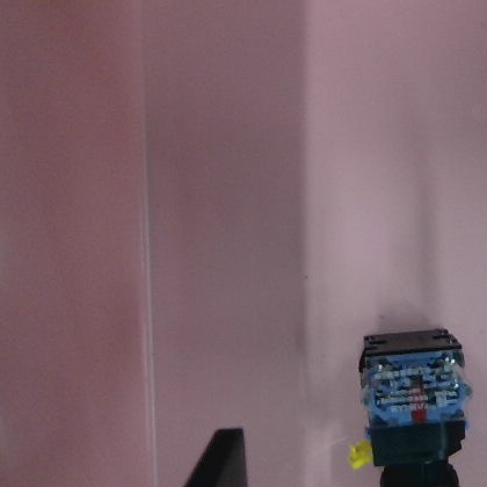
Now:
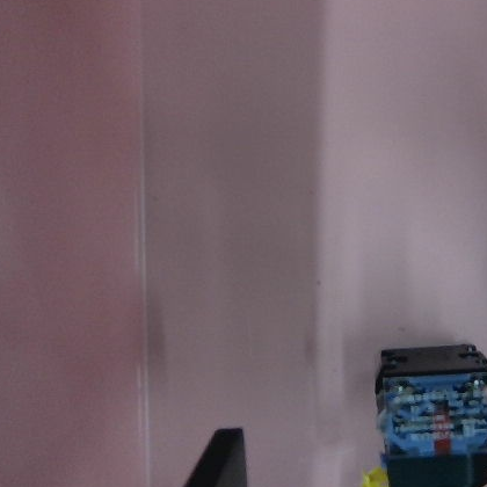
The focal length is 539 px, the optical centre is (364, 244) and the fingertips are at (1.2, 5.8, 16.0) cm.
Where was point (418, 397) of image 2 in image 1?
[396, 373]
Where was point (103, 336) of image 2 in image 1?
[116, 327]
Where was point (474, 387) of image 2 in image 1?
[445, 363]
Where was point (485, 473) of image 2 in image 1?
[457, 440]
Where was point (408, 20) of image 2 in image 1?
[380, 40]
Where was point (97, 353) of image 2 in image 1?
[111, 341]
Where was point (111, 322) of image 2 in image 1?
[122, 315]
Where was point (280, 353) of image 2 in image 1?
[272, 342]
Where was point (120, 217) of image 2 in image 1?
[127, 219]
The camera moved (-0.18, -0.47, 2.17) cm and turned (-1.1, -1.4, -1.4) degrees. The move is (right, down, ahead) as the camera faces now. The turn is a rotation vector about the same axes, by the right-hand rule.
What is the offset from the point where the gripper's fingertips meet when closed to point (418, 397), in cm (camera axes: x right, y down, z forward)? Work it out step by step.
Same point in image 1: (396, 373)
Lens distortion: small
Corrected for the turn = (396, 373) rotated by (1.1, 1.4, 1.4) degrees = (406, 363)
Parallax in y = 363 - 397 = -34 px
Pixels from centre = 363 - 244 = 119 px
Depth = (focal length * move down - pixels from centre * move ahead) / parallax = (539 * (-0.47) - 119 * 2.17) / (-34) = (-253.33 - 258.23) / (-34) = -511.56 / (-34) = 15.0 cm
Right of the camera = (x - centre x) * depth / focal length = (418 - 364) * 15.0 / 539 = 1.5 cm
Down from the camera = (y - centre y) * depth / focal length = (397 - 244) * 15.0 / 539 = 4.3 cm
Offset = (right, down, depth) - fingertips = (1.5, 4.3, 15.0) - (1.2, 5.8, 16.0) = (0.3, -1.5, -1.0) cm
If I closed now, would that point be between the fingertips? maybe
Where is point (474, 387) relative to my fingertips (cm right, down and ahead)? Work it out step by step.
Same point in image 1: (445, 363)
Lens distortion: small
Corrected for the turn = (445, 363) rotated by (1.1, 1.4, 1.4) degrees = (455, 355)
Parallax in y = 355 - 387 = -32 px
Pixels from centre = 355 - 244 = 111 px
Depth = (focal length * move down - pixels from centre * move ahead) / parallax = (539 * (-0.47) - 111 * 2.17) / (-32) = (-253.33 - 240.87) / (-32) = -494.2 / (-32) = 15.4 cm
Right of the camera = (x - centre x) * depth / focal length = (474 - 364) * 15.4 / 539 = 3.1 cm
Down from the camera = (y - centre y) * depth / focal length = (387 - 244) * 15.4 / 539 = 4.1 cm
Offset = (right, down, depth) - fingertips = (3.1, 4.1, 15.4) - (1.2, 5.8, 16.0) = (1.9, -1.7, -0.6) cm
If I closed now, would that point be between the fingertips? maybe
